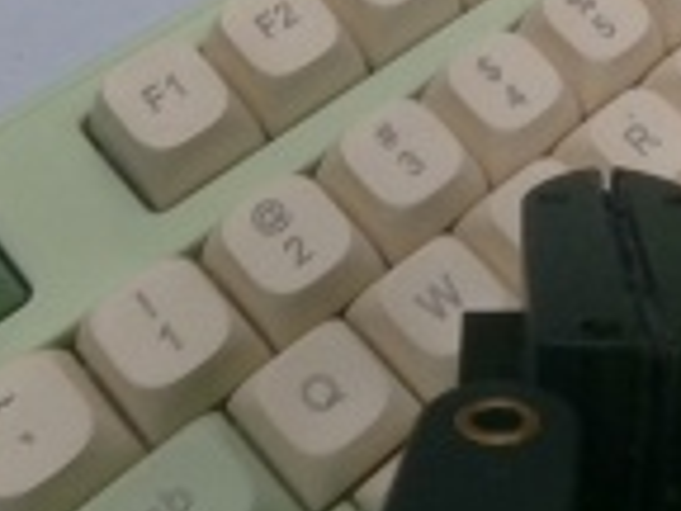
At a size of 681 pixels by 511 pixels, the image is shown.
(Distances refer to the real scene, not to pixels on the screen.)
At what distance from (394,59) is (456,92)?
17 mm

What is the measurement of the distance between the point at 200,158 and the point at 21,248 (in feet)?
0.085

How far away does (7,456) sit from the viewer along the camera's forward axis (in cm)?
12.3

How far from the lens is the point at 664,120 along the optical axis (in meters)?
0.142

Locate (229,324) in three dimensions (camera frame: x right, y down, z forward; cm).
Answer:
(-1.3, 0.8, 12.9)

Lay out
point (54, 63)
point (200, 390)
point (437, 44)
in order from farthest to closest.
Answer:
1. point (54, 63)
2. point (437, 44)
3. point (200, 390)

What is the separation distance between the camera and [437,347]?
0.419 ft

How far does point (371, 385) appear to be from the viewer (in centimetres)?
12.6

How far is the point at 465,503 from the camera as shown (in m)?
0.062

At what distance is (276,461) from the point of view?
0.126 m

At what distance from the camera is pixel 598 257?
82mm

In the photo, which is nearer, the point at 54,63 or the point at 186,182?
the point at 186,182

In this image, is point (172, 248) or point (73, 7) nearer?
point (172, 248)

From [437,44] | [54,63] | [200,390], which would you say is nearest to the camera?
[200,390]

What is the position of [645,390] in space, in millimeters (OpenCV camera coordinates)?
(22, 10, 72)

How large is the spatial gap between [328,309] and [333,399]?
1.3cm

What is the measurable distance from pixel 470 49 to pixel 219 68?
3.6 cm

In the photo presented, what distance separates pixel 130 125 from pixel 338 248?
0.033 metres

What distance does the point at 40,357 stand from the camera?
127 mm

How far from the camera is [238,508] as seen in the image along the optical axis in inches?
4.73

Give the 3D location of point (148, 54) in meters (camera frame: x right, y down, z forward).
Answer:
(-0.026, -0.028, 0.145)
